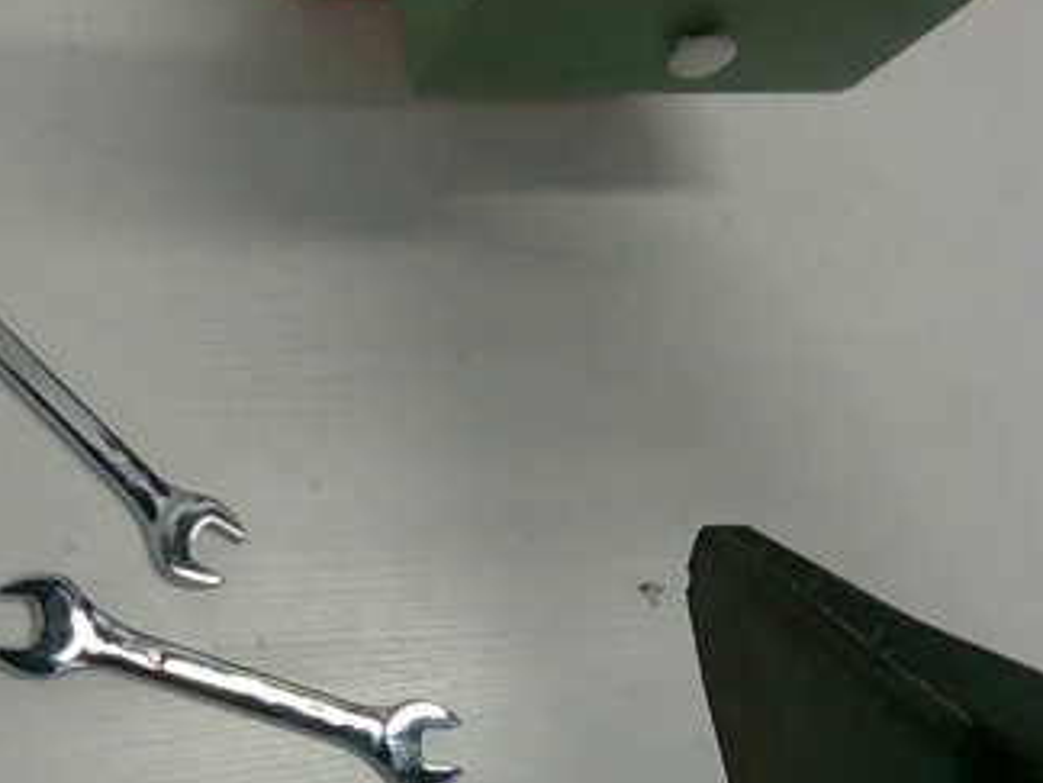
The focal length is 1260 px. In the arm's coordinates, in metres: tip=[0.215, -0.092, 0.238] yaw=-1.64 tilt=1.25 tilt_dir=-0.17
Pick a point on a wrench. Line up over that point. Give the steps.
Wrench: at (178, 517)
Going straight down, the gripper lands at: (105, 750)
Error right in the picture ≈ 0.019 m
Error up in the picture ≈ 0.073 m
Picture right, in the arm's axes = (cos(yaw), sin(yaw)) = (cos(-1.64), sin(-1.64)) = (-0.069, -0.998)
Picture up, in the arm's axes = (-sin(yaw), cos(yaw)) = (0.998, -0.069)
Move = error right · picture right + error up · picture up = 0.019 · (-0.069, -0.998) + 0.073 · (0.998, -0.069) = (0.072, -0.024) m
New position = tip + move = (0.215, -0.092) + (0.072, -0.024) = (0.287, -0.116) m
Distance to move = √(0.072² + (-0.024)²) = 0.076 m
Lined up to begin with (within 0.02 m)? 0.076 ≥ 0.02, so no
